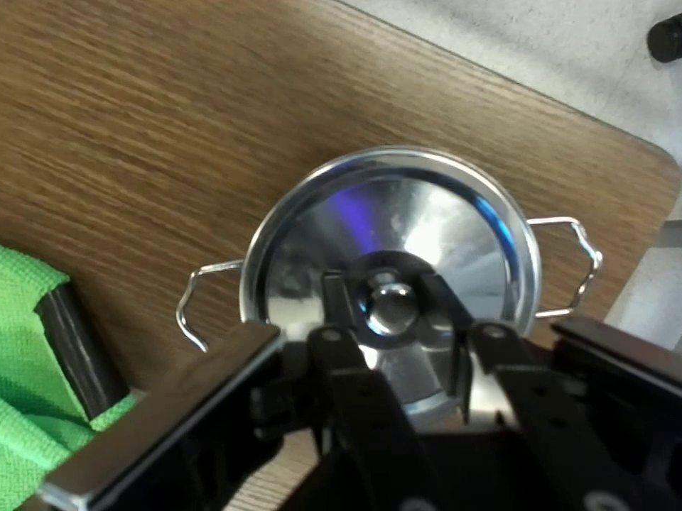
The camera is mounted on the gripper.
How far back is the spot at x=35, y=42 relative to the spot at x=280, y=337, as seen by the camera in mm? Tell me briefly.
52 millimeters more distance.
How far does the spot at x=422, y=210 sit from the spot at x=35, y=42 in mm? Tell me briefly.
My estimate is 147 millimeters.
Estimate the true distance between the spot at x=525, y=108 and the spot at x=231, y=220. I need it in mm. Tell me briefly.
I'd say 121 millimeters.
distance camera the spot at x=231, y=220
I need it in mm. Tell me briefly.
Roughly 202 millimeters.
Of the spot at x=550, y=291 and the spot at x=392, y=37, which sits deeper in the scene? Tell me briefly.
the spot at x=550, y=291
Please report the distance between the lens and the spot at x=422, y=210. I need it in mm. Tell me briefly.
It's 173 millimeters away.
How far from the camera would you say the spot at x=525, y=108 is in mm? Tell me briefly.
206 millimeters.
